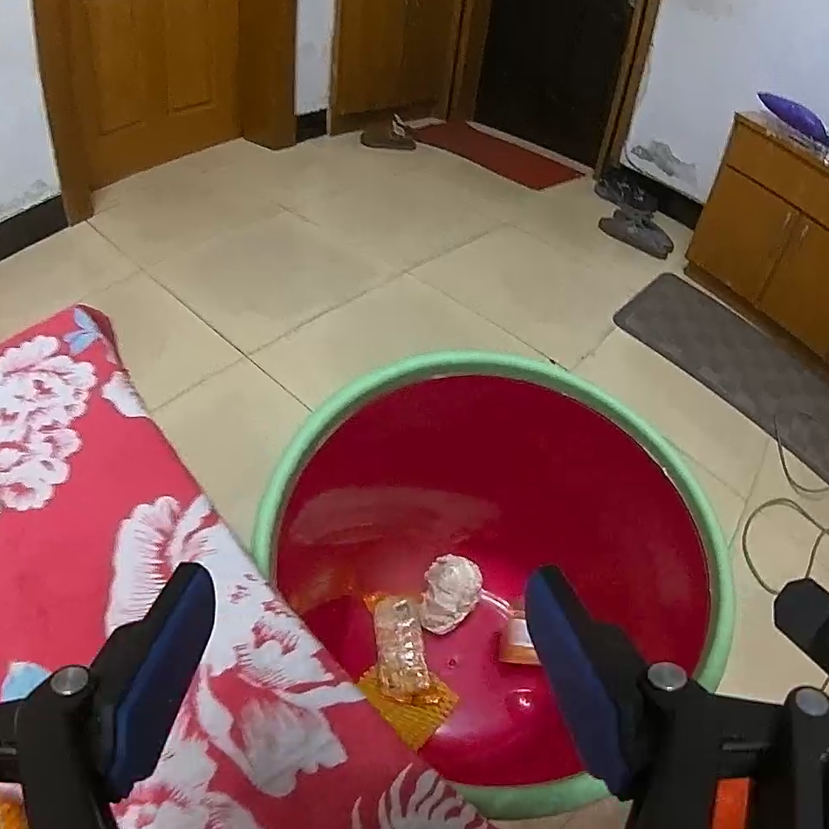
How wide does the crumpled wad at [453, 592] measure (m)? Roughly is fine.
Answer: Approximately 0.05 metres.
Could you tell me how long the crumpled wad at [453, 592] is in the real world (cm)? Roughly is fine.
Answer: Approximately 7 centimetres.
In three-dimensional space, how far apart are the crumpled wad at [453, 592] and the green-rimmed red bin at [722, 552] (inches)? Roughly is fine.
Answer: Approximately 10 inches.
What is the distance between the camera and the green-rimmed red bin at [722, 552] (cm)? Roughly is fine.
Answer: Approximately 23 centimetres.
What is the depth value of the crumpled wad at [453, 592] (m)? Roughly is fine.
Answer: Approximately 0.43 metres.
